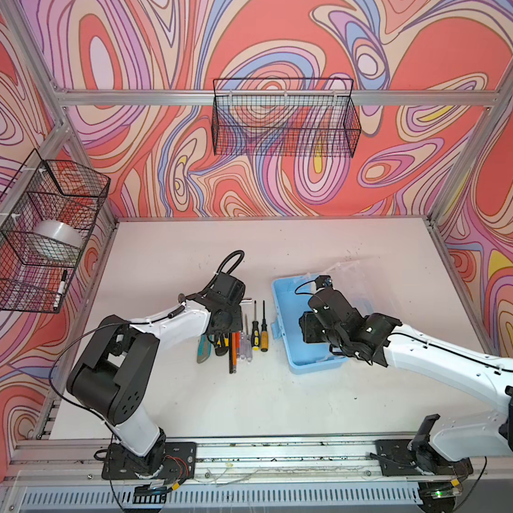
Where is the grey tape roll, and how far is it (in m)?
(52, 240), 0.707 m
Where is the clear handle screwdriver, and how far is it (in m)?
(246, 341), 0.925 m
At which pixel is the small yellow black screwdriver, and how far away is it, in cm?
(255, 324), 95.7 cm
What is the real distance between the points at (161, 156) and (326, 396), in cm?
85.7
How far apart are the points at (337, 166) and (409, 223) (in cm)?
37.9
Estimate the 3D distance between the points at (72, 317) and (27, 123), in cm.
54.7
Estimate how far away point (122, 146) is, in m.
1.050
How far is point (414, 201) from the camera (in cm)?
124.9
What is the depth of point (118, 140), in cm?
103.2
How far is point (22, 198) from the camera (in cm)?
74.6
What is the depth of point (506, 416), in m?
0.453
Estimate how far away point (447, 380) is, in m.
0.504
